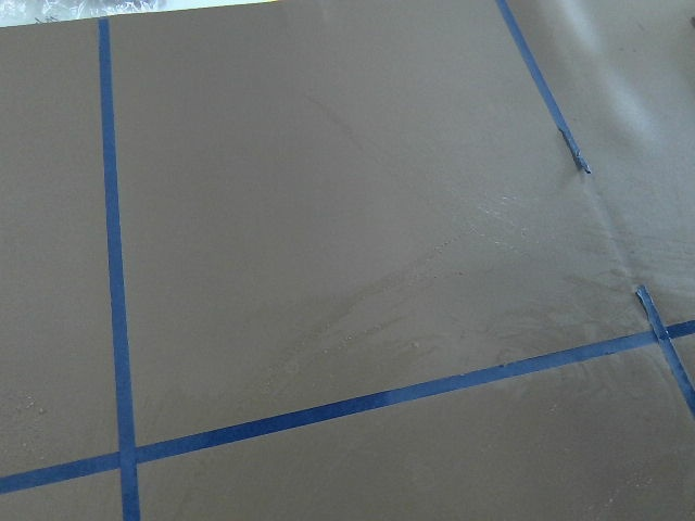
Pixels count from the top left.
Which of these two is further from the camera: pixel column 182, row 422, pixel column 490, row 63?
pixel column 490, row 63
depth check: pixel column 123, row 86 beyond pixel column 476, row 384? Answer yes or no.
Yes.
Distance of pixel column 188, row 242 from the lens (centimetres)? Leave out the unit.
39.5
